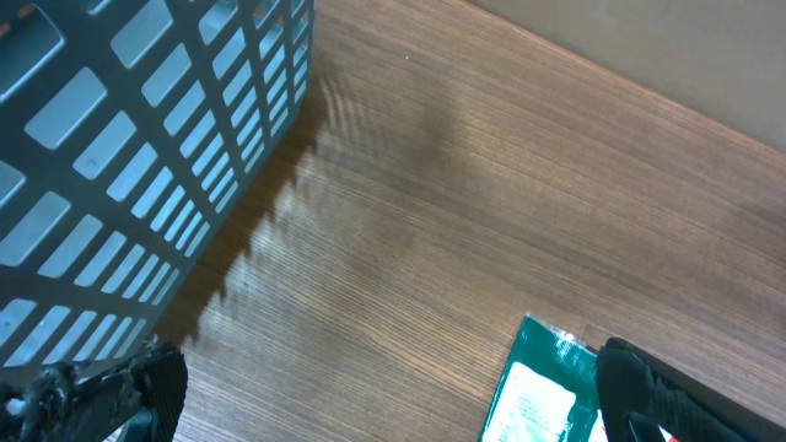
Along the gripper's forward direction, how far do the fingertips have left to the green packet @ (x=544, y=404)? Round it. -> ~14 cm
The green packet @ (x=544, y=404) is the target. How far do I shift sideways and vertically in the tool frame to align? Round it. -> Right 11 cm; down 19 cm
